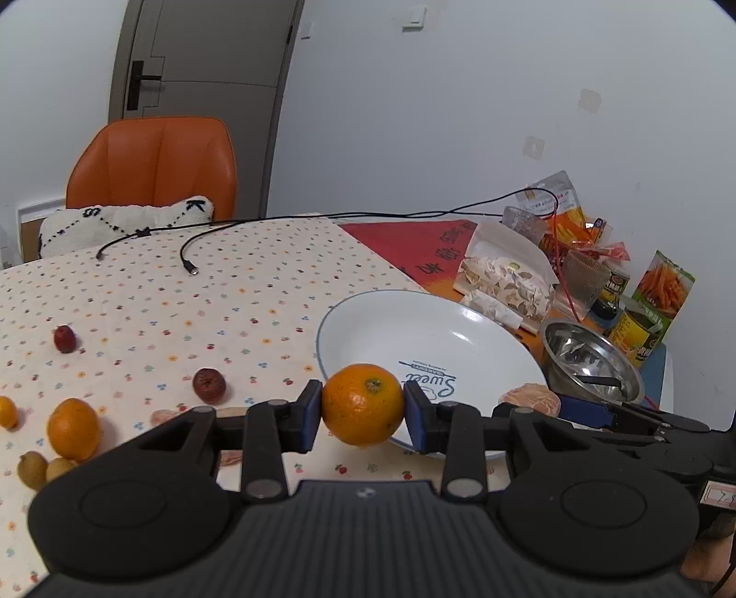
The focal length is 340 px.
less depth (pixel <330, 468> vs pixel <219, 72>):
pixel <330, 468>
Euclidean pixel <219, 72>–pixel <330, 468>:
1.735 metres
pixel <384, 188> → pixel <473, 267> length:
0.780 metres
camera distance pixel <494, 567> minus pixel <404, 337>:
-0.302 metres
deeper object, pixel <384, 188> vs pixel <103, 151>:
pixel <384, 188>
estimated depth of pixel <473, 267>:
0.458 metres
